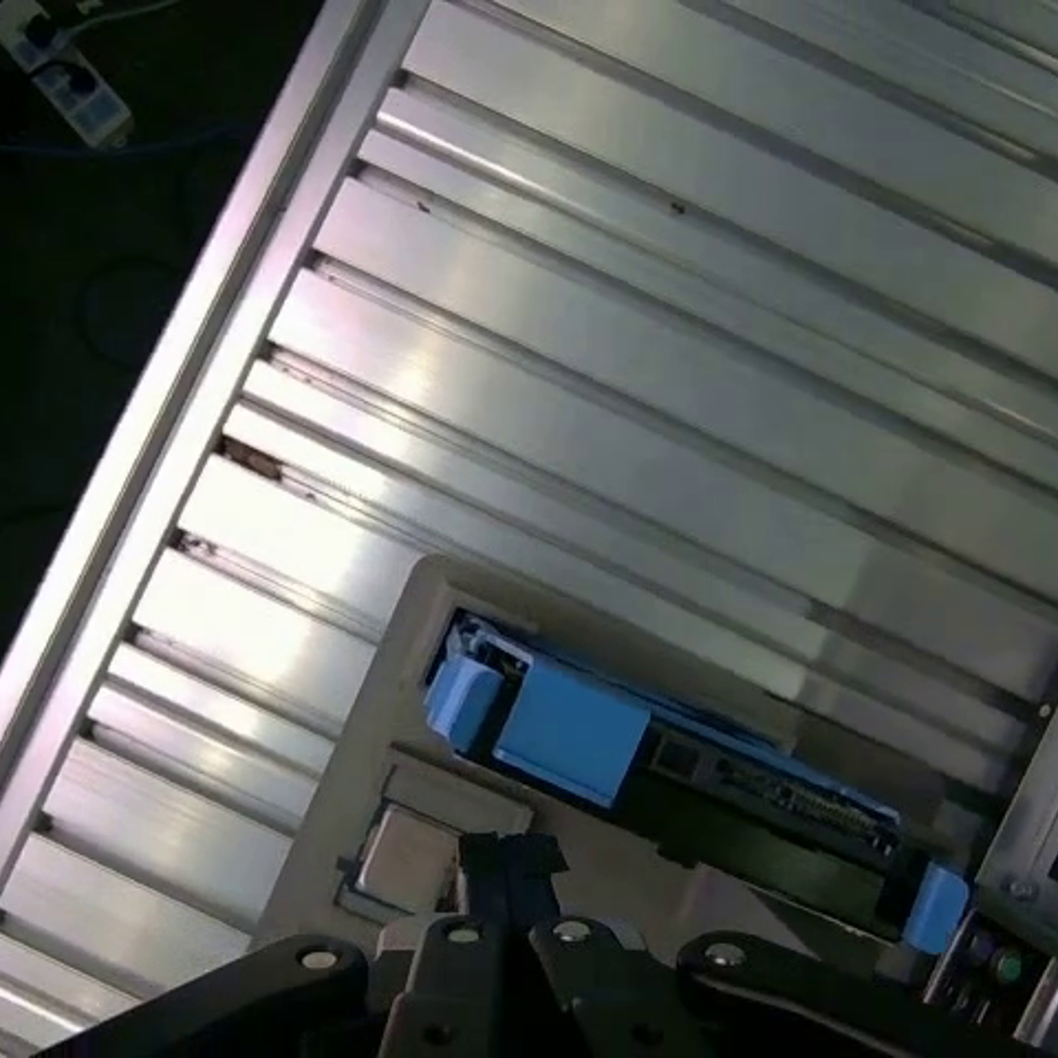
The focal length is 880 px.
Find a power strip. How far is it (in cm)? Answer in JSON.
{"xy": [102, 120], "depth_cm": 115.1}
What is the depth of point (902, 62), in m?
0.345
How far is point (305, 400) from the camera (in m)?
0.339
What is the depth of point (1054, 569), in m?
0.338
